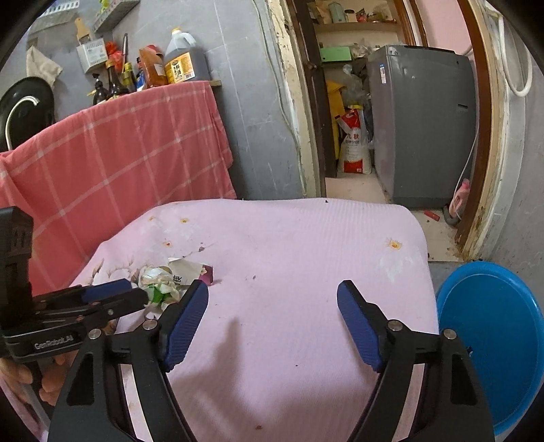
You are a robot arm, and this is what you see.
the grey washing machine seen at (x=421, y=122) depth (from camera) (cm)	67.4
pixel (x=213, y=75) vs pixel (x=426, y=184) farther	pixel (x=426, y=184)
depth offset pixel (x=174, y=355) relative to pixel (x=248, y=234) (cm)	-17.2
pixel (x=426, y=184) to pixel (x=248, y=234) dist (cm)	104.9
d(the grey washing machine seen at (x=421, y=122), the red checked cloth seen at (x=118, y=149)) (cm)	108.8
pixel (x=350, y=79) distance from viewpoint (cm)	114.0
